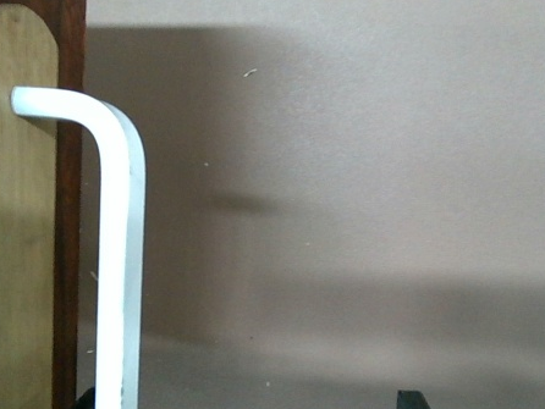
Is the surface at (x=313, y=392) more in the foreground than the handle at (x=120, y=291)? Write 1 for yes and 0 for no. 0
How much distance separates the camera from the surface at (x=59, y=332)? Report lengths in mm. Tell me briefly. The surface at (x=59, y=332) is at a depth of 159 millimetres.
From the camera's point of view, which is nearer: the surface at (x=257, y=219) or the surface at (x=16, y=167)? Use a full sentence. Looking at the surface at (x=257, y=219) and the surface at (x=16, y=167), the camera sits closer to the surface at (x=16, y=167).
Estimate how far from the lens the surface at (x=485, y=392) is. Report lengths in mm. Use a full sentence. From the look of it, the surface at (x=485, y=392) is 246 millimetres from the camera.
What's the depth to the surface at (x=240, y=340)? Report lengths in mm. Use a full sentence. Looking through the camera, the surface at (x=240, y=340) is about 271 millimetres away.
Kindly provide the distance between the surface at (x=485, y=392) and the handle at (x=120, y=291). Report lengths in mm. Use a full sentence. The distance from the surface at (x=485, y=392) to the handle at (x=120, y=291) is 214 millimetres.
